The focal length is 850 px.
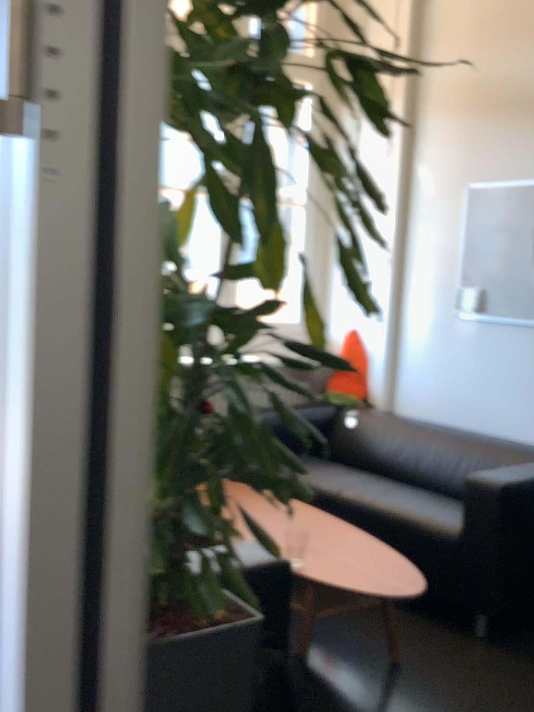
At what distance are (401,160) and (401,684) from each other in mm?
2869

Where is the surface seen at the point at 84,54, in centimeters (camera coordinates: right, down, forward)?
(-13, -21, 60)

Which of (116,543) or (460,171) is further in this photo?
(460,171)

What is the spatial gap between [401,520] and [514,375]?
3.62 ft

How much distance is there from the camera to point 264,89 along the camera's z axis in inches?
56.1

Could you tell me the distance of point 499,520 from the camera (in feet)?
10.7

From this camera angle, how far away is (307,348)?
1573 mm

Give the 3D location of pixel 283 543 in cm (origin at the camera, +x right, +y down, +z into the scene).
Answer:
(6, 64, 290)

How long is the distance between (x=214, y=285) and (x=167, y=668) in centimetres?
75

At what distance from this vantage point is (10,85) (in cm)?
56

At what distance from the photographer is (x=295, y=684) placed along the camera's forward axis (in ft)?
6.82

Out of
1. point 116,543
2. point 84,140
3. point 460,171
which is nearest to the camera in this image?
point 84,140

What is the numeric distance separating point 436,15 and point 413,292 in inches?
59.0

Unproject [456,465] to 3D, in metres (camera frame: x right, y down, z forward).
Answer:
(0.84, 0.48, 3.71)

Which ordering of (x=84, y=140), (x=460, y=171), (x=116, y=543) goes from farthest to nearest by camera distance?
(x=460, y=171) > (x=116, y=543) > (x=84, y=140)

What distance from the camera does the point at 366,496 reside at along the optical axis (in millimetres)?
3713

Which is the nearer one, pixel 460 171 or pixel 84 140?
pixel 84 140

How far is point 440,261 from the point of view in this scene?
4.59 metres

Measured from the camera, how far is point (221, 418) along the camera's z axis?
145 cm

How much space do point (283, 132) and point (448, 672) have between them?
2203mm

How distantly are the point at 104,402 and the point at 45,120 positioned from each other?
0.20 metres

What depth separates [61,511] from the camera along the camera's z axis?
0.62 metres
